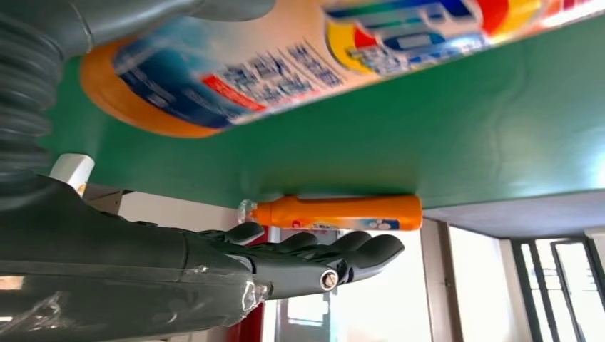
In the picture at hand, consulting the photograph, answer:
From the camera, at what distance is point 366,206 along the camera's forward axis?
0.396m

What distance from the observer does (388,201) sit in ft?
1.295

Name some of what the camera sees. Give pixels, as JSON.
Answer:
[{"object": "bottle", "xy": [285, 64]}]

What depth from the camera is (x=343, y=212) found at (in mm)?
397
